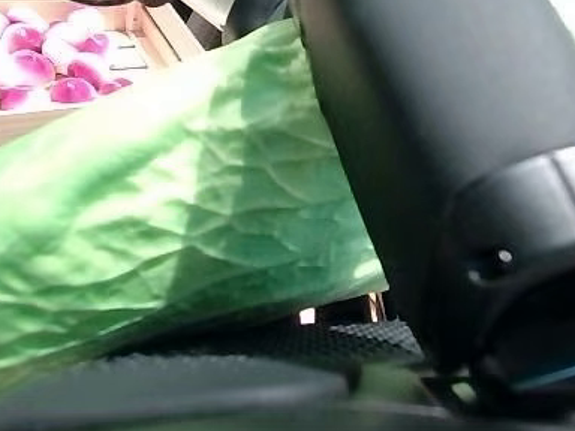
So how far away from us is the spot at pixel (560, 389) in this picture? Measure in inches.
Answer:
about 2.0 in
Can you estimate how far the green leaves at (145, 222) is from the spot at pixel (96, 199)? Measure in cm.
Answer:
about 1.0 cm
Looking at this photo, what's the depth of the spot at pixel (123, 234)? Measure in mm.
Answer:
about 88 mm
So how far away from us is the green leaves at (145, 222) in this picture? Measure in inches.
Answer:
about 3.5 in
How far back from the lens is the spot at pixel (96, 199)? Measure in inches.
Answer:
about 3.5 in
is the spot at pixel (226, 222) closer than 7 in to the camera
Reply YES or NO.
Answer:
YES
